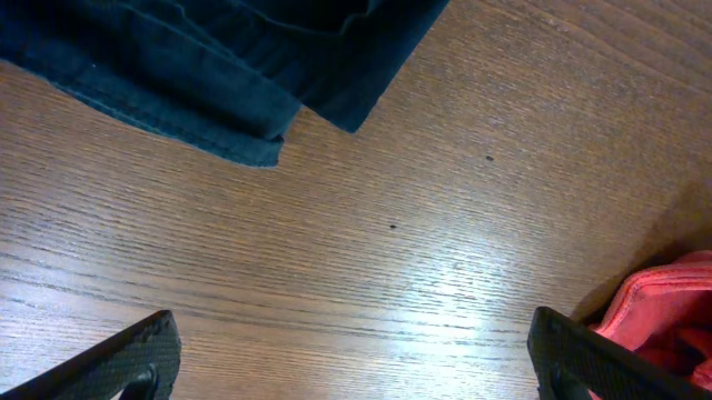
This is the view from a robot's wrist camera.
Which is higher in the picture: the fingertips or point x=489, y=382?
The fingertips.
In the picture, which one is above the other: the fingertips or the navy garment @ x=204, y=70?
The navy garment @ x=204, y=70.
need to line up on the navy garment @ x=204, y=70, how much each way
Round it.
0.04 m left, 0.06 m up.
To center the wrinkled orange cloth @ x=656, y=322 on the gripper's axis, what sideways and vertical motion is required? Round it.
0.18 m right, 0.09 m down.
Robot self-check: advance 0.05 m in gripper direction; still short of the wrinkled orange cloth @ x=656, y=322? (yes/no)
Yes.
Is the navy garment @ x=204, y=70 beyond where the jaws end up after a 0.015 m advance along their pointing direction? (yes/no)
Yes.
